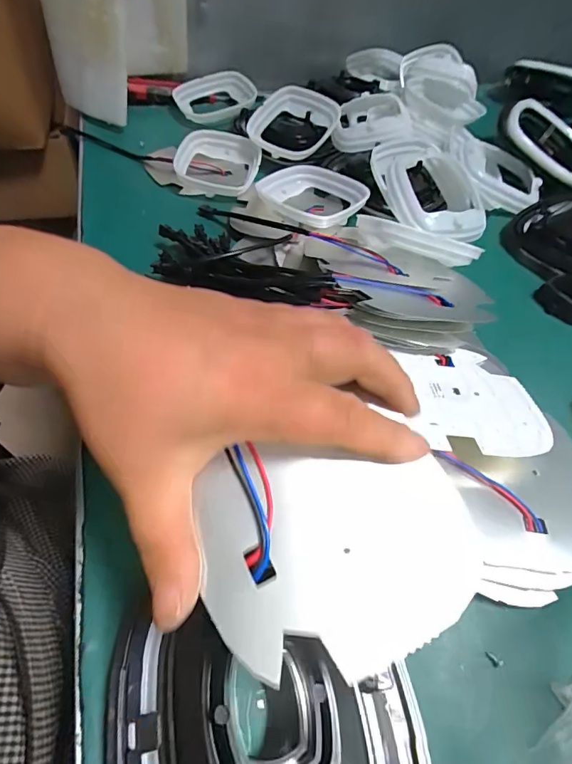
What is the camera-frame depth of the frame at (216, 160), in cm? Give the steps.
Edges: (172, 162), (261, 162)
True span across the line of sight ≈ 9.8 cm
Span in the image = 261 - 172 = 89 px
Focal length ≈ 430 px
Depth = focal length * true span / span in the image = 430 * 9.8 / 89 = 47.3 cm
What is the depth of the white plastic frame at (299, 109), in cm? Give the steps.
Edges: (321, 93), (272, 156)
True span across the line of sight ≈ 9.1 cm
Span in the image = sqrt((321 - 272)^2 + (156 - 93)^2) = 80 px
Depth = focal length * true span / span in the image = 430 * 9.1 / 80 = 48.9 cm
